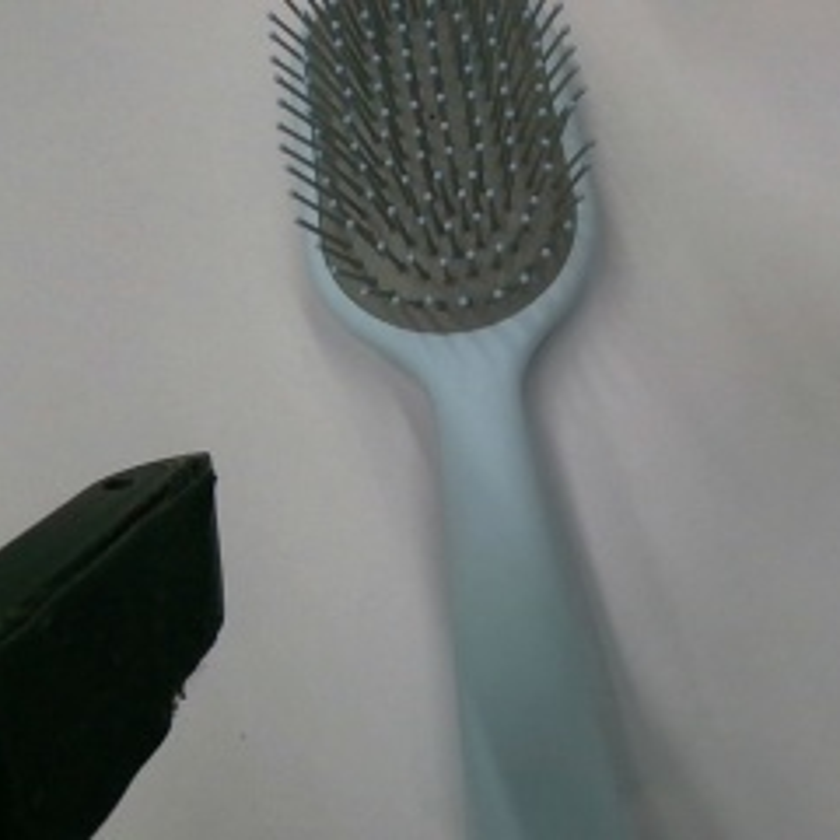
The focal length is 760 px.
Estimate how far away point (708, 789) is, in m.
0.165
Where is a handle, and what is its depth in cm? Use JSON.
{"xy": [533, 684], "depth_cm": 16.9}
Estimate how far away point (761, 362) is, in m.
0.191
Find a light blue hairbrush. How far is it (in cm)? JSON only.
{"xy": [435, 148], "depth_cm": 18.0}
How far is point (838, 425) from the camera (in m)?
0.186
